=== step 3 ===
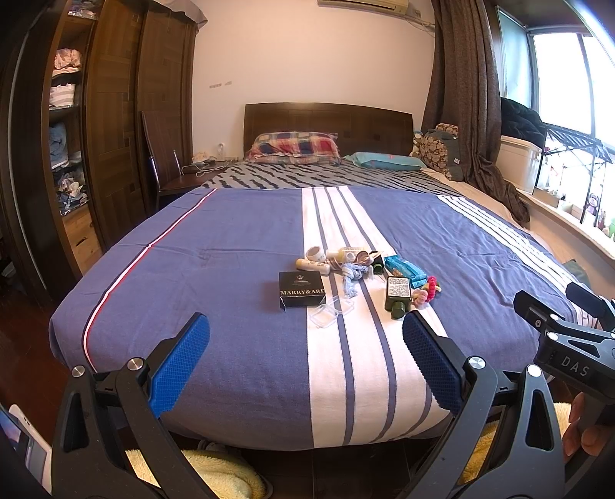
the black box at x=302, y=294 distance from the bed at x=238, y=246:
238 mm
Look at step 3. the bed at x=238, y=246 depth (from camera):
524 mm
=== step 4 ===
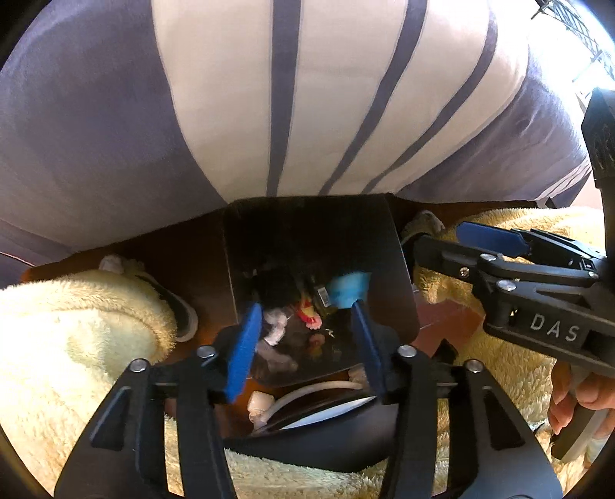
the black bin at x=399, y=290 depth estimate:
251 mm
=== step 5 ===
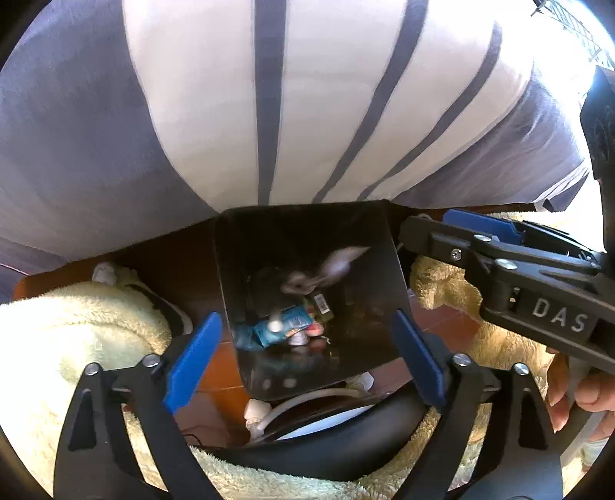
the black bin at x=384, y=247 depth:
265 mm
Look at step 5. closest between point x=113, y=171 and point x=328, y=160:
Point x=113, y=171
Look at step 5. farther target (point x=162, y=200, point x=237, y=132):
Point x=162, y=200
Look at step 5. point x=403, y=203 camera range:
261 mm
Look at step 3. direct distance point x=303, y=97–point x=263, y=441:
2164 mm
